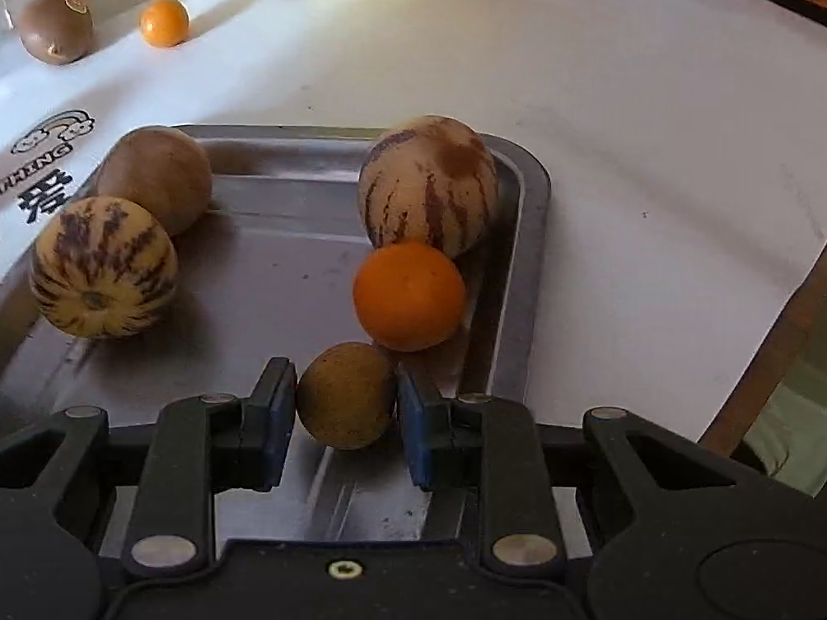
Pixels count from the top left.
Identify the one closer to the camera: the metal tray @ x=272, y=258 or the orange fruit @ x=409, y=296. orange fruit
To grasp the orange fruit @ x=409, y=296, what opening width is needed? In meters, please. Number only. 0.033
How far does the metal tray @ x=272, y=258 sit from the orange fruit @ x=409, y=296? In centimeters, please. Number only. 7.4
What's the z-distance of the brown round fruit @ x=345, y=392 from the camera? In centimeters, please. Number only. 13.5
